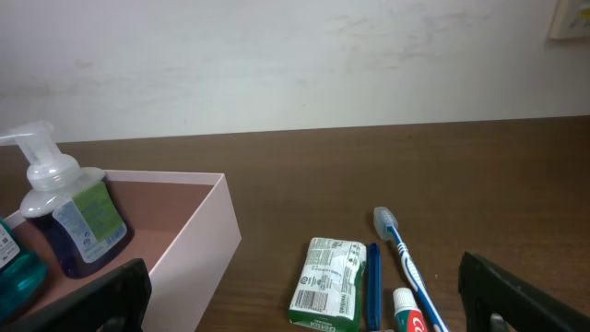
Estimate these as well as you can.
quick check: pixel (527, 72) or pixel (22, 299) closer to cam? pixel (22, 299)
Now find how far pixel (106, 124) is from pixel (22, 299). In centimeters, please. A rough figure will do. Digits only. 49
need distance pixel (323, 38) to pixel (334, 276)
In centimeters, please. A rough figure will do. Digits only. 43
Am I right that pixel (334, 276) is closer to the camera than pixel (180, 200), or not? yes
Camera-to-pixel (106, 124) range? In centimeters, please. A rough figure will do. Digits only. 69
how far apart pixel (527, 72) and pixel (289, 71)
In centimeters, please. A rough figure will do. Digits only. 43
In this picture, how far from the camera is pixel (289, 71)? In centimeters, please. A rough figure will do. Digits only. 57
